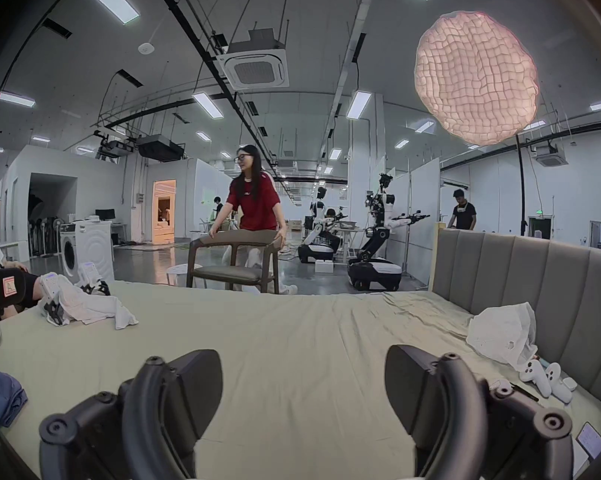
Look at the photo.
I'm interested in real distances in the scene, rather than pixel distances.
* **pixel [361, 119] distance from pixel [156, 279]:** 6.51 m
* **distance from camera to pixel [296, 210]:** 7.27 m
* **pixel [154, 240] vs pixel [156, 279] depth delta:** 3.26 m
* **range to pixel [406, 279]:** 2.97 m
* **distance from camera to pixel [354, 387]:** 0.37 m
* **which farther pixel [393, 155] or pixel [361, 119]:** Pixel [393, 155]
